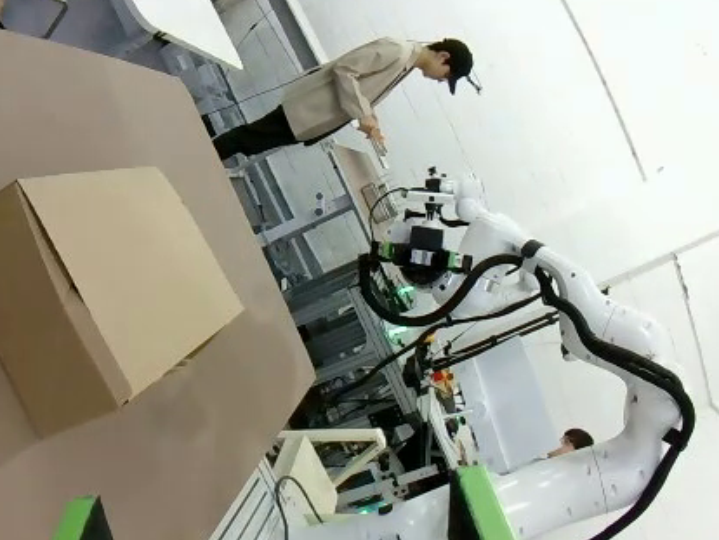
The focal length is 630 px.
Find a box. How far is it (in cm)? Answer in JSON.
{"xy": [96, 280], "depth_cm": 46.0}
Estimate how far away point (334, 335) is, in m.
2.927
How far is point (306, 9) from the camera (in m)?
4.072
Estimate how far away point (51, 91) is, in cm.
65.9
